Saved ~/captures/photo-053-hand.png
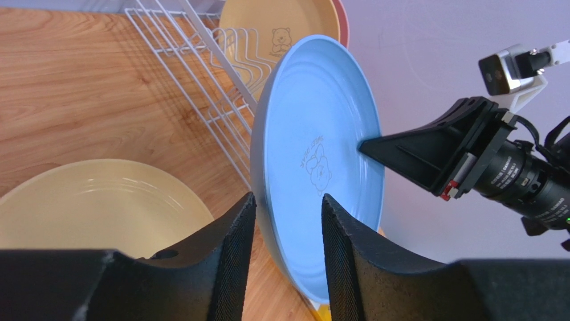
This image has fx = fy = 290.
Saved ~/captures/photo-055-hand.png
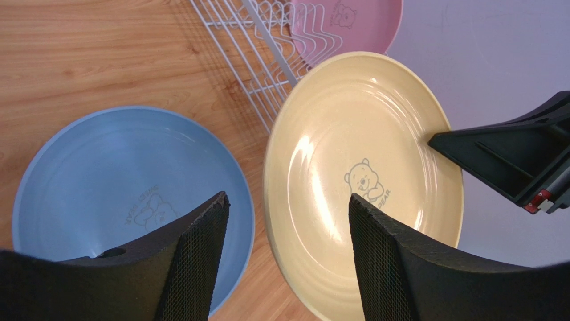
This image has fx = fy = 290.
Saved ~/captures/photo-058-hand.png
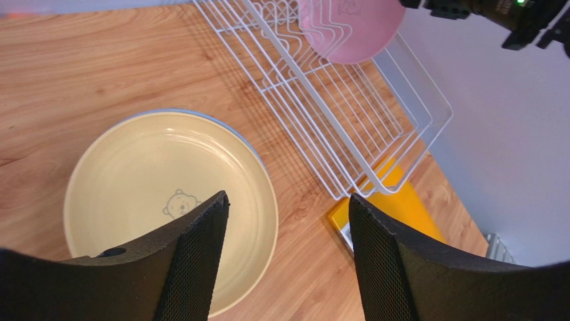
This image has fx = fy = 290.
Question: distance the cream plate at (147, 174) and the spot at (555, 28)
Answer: Approximately 0.428 metres.

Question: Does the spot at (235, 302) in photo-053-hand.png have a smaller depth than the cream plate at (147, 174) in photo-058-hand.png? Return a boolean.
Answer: True

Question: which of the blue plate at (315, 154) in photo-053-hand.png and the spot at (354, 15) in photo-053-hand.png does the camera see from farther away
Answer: The spot at (354, 15) in photo-053-hand.png.

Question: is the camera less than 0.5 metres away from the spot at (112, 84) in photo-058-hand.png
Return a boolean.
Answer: True

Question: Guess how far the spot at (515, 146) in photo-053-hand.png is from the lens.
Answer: Approximately 0.273 metres.

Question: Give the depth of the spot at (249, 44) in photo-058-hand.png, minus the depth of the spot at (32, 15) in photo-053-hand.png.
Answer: 0.190 metres.

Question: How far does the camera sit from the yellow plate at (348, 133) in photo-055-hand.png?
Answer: Approximately 0.226 metres.

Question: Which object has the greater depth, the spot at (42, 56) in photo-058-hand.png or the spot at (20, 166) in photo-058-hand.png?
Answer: The spot at (42, 56) in photo-058-hand.png.

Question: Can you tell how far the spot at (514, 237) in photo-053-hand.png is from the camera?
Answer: Approximately 0.697 metres.

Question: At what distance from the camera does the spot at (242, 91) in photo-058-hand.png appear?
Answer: Approximately 0.421 metres.

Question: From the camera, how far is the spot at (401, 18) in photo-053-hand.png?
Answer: Approximately 0.603 metres.

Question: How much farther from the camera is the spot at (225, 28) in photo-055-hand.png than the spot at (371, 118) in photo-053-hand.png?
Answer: 0.132 metres.

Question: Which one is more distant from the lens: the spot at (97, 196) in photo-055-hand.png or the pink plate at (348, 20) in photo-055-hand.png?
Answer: The pink plate at (348, 20) in photo-055-hand.png.

